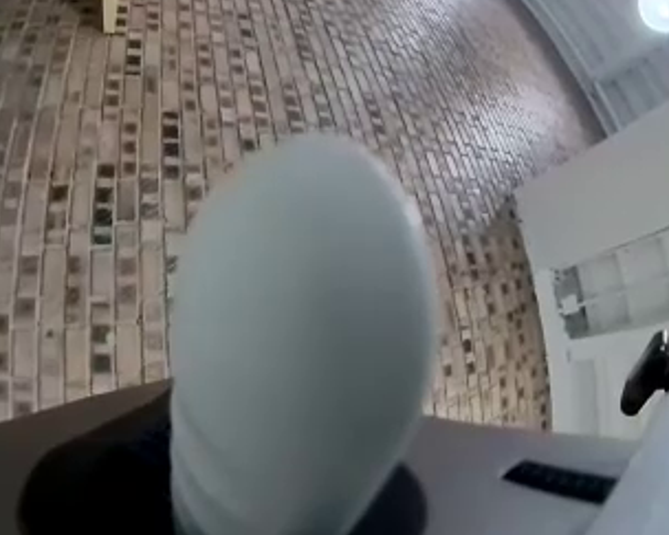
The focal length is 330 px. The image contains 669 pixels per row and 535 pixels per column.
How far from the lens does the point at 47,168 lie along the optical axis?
1.923ft

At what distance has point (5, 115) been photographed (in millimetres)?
526

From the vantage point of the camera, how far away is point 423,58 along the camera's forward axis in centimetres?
160.5

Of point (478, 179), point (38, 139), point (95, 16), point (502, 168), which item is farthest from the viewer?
point (502, 168)

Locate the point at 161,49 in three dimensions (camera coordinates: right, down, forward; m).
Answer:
(-0.516, -0.712, 0.827)

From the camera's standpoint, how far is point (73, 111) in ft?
2.102

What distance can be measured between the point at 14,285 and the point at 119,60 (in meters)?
0.747

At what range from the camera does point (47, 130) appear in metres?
0.593

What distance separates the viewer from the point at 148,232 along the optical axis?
71.3 cm

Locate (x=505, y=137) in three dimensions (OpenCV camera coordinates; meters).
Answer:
(0.973, -0.665, 1.795)

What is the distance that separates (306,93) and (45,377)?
1.175 meters

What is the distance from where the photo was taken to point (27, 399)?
499 mm

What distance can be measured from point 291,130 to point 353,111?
312 mm

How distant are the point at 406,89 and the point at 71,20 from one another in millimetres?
1388

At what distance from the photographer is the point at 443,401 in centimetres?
111.4

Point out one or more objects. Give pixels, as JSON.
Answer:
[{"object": "white dustpan handle", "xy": [300, 340]}]

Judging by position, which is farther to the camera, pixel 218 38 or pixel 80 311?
pixel 218 38

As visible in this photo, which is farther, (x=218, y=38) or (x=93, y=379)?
(x=218, y=38)
